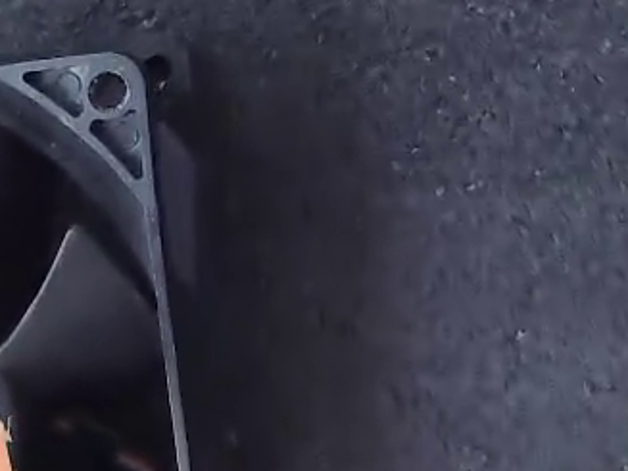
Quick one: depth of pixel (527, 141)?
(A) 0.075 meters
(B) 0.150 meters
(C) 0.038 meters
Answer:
B
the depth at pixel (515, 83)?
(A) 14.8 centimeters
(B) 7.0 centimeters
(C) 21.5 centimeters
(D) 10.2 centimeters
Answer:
A
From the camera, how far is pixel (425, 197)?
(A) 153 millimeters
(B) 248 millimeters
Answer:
A
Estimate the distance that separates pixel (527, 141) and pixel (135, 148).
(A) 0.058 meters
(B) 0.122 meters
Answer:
A
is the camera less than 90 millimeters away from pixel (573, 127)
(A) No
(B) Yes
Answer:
A
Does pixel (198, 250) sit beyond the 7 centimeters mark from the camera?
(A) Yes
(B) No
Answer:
A
